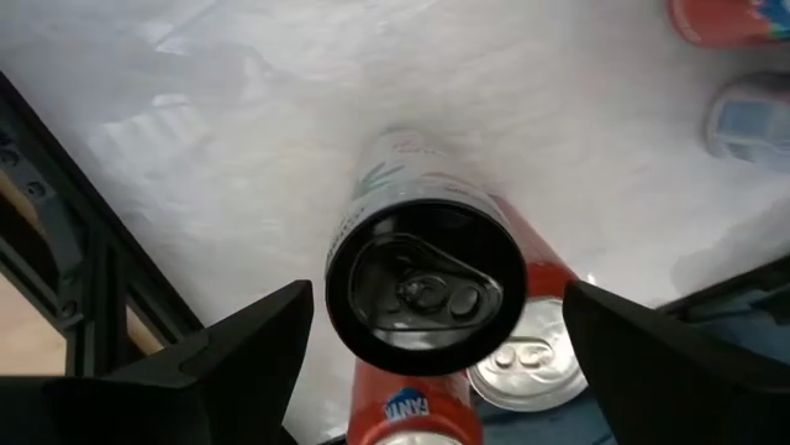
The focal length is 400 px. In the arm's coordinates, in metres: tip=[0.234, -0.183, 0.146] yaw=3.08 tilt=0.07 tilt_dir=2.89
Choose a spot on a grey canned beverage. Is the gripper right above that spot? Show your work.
Grey canned beverage: pixel (426, 272)
Spot straight below the gripper: (435, 295)
Error right in the image ≈ -0.002 m
Error up in the image ≈ 0.007 m
Image right, in the arm's axes = (cos(yaw), sin(yaw)) = (cos(3.08), sin(3.08)) = (-0.998, 0.062)
Image up, in the arm's axes = (-sin(yaw), cos(yaw)) = (-0.062, -0.998)
Move = error right * image right + error up * image up = -0.002 * (-0.998, 0.062) + 0.007 * (-0.062, -0.998) = (0.002, -0.007) m
New position = tip + move = (0.234, -0.183) + (0.002, -0.007) = (0.236, -0.190) m
Distance to move = sqrt(0.002^2 + (-0.007)^2) = 0.007 m
Lined up (within 0.02 m)? 0.007 < 0.02, so yes
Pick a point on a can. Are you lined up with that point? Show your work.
Can: pixel (410, 409)
Spot straight below the gripper: (435, 295)
Error right in the image ≈ -0.003 m
Error up in the image ≈ -0.083 m
Image right, in the arm's axes = (cos(yaw), sin(yaw)) = (cos(3.08), sin(3.08)) = (-0.998, 0.062)
Image up, in the arm's axes = (-sin(yaw), cos(yaw)) = (-0.062, -0.998)
Move = error right * image right + error up * image up = -0.003 * (-0.998, 0.062) + (-0.083) * (-0.062, -0.998) = (0.008, 0.083) m
New position = tip + move = (0.234, -0.183) + (0.008, 0.083) = (0.242, -0.100) m
Distance to move = sqrt(0.008^2 + 0.083^2) = 0.083 m
Lined up (within 0.02 m)? 0.083 >= 0.02, so no
